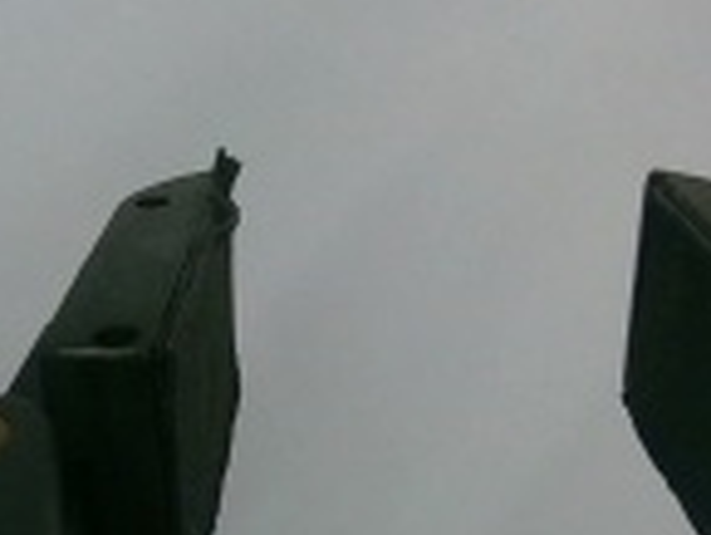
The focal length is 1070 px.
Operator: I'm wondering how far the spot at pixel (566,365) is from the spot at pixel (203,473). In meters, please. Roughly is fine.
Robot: 0.13 meters.
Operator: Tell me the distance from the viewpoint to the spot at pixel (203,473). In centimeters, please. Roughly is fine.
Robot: 9 centimeters.
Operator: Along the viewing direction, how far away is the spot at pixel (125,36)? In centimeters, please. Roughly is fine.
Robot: 23 centimeters.
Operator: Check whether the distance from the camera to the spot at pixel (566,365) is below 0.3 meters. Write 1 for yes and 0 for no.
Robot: 1
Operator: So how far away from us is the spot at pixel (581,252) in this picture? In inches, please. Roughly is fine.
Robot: 9 inches.
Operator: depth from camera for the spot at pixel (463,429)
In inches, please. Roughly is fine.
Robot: 8 inches.
